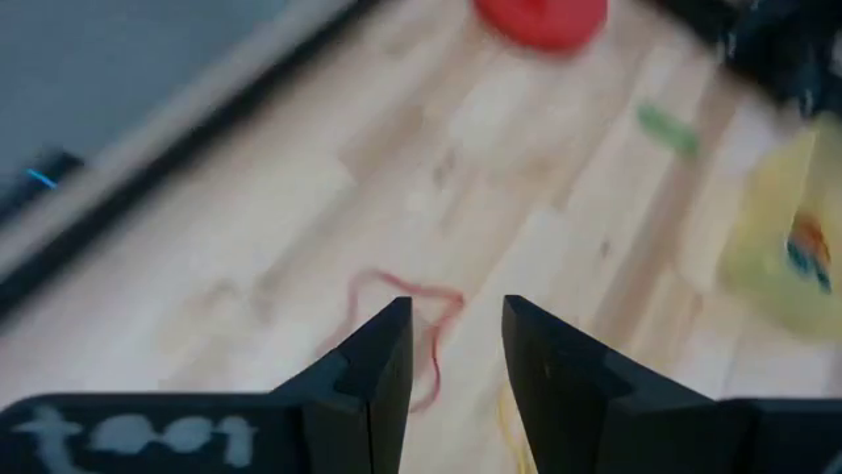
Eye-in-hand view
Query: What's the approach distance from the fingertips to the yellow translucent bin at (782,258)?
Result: Roughly 22.9 cm.
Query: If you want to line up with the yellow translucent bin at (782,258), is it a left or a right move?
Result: Going by the photo, right.
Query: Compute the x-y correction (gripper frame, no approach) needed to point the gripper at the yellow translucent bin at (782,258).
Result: It's 28.7 cm right and 7.8 cm down.
